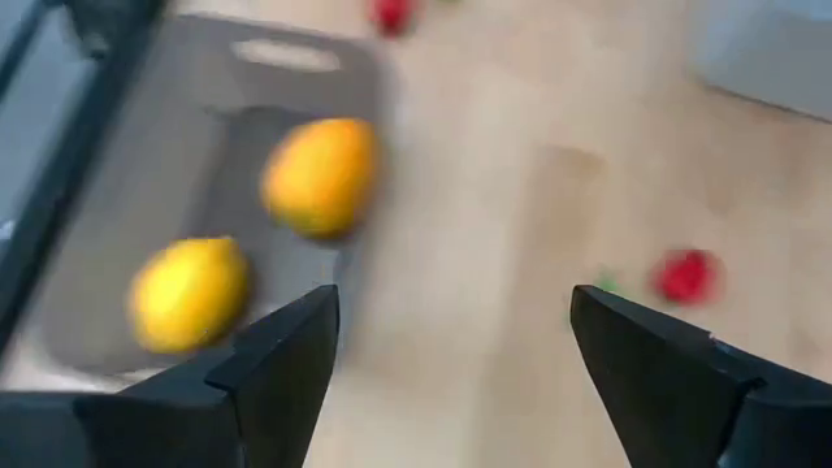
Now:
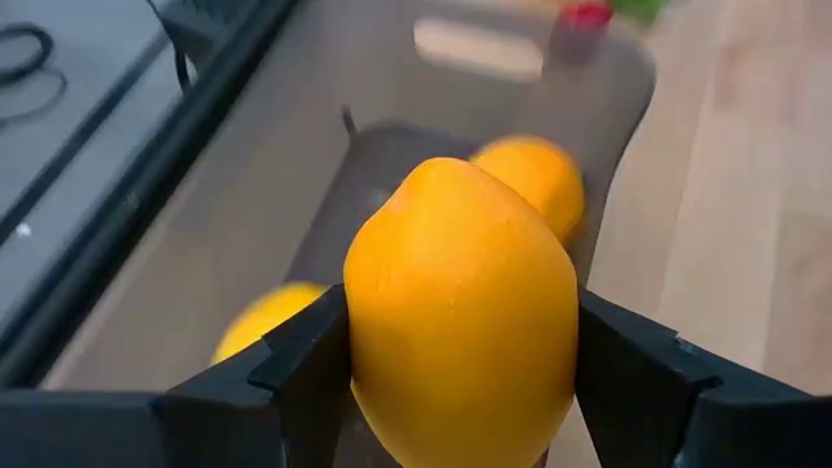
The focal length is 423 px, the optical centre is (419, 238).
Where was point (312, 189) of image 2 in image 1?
[197, 164]
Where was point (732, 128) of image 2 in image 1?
[510, 79]
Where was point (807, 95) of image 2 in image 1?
[565, 48]
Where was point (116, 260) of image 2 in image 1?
[53, 237]
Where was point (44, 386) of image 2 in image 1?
[22, 333]
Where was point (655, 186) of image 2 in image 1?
[452, 132]
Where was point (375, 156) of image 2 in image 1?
[243, 132]
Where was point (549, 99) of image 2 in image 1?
[346, 84]
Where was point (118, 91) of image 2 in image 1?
[8, 53]
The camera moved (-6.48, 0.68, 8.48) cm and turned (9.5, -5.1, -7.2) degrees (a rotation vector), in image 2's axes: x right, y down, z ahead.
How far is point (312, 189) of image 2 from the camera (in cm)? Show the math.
Same point in image 1: (197, 164)
Lens distortion: small
Corrected for the turn = (197, 164) rotated by (-9.5, 5.1, 7.2) degrees = (253, 213)
Disparity in x = 253 - 312 = -59 px
Pixels from centre = 253 - 419 = -166 px
Depth = (focal length * move right - pixels from centre * move ahead) / disparity = (423 * (-6.48) - (-166) * 8.48) / (-59) = (-2741.04 - (-1407.68)) / (-59) = -1333.36 / (-59) = 22.6 cm
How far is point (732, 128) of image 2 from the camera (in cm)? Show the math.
Same point in image 1: (510, 79)
Lens distortion: small
Corrected for the turn = (510, 79) rotated by (-9.5, 5.1, 7.2) degrees = (560, 166)
Disparity in x = 560 - 732 = -172 px
Pixels from centre = 560 - 419 = 141 px
Depth = (focal length * move right - pixels from centre * move ahead) / disparity = (423 * (-6.48) - 141 * 8.48) / (-172) = (-2741.04 - 1195.68) / (-172) = -3936.72 / (-172) = 22.9 cm
